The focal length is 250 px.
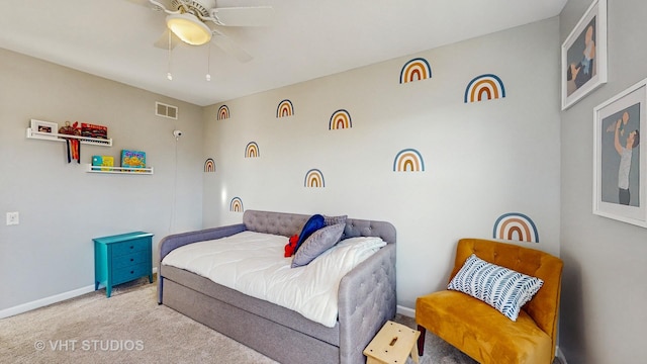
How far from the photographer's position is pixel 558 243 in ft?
6.10

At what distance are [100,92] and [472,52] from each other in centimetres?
405

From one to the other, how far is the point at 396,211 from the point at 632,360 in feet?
5.26

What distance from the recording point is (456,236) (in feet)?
7.25

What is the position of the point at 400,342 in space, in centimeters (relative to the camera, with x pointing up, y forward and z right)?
(-104, 162, 50)

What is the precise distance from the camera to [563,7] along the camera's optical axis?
1.77 metres

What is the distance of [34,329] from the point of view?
218cm

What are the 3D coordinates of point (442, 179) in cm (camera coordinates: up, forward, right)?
(2, 227, 108)

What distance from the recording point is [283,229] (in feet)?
10.6

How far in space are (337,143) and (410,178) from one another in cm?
92

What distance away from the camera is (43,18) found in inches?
75.8

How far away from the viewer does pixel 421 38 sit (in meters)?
2.18

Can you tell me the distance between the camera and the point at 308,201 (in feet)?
10.1

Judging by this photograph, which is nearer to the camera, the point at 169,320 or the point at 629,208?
the point at 629,208

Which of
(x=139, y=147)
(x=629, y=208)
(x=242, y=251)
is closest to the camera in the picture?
(x=629, y=208)

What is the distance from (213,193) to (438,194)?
10.9 ft

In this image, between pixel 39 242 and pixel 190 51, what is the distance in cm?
251

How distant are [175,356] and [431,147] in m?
2.69

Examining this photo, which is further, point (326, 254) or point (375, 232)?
point (375, 232)

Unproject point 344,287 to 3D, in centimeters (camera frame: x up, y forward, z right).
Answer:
(-64, 151, 13)

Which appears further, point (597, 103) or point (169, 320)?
point (169, 320)

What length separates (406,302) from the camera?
2436 millimetres

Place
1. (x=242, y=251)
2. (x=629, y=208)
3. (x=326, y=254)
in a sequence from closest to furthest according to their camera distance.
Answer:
(x=629, y=208) → (x=326, y=254) → (x=242, y=251)
